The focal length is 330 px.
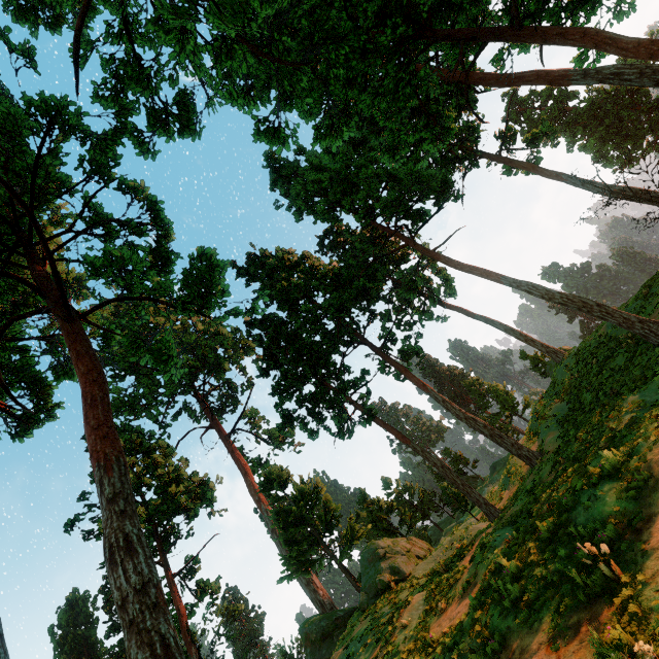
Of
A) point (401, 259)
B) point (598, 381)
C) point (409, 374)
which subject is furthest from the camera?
point (401, 259)

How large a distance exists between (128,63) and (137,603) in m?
14.6

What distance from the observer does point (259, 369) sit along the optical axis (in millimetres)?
28188

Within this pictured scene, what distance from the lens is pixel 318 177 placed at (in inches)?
945

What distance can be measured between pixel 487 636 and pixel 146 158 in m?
18.6

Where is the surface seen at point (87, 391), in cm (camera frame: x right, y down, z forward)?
(-589, 151, 800)

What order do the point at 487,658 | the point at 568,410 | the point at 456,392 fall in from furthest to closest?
the point at 456,392 > the point at 568,410 > the point at 487,658

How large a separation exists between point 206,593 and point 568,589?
2925cm

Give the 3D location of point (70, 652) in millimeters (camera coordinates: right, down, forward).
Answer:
(-48311, 60220, 61469)

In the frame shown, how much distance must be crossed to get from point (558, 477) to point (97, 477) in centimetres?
1644

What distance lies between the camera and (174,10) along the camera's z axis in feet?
23.7

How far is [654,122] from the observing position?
4328cm

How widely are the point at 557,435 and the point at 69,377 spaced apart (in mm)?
26631

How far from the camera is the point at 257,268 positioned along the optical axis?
1241 inches

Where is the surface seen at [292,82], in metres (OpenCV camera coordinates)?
(-0.97, -6.53, 8.72)

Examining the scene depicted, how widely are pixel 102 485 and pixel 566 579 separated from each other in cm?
1036

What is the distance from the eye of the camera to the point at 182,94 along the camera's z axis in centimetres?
1227

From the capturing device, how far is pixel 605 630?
556 cm

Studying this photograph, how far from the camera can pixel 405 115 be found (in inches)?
995

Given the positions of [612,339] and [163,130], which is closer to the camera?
[163,130]

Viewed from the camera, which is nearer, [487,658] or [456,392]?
[487,658]

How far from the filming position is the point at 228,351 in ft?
137

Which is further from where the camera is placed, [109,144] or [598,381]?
[598,381]
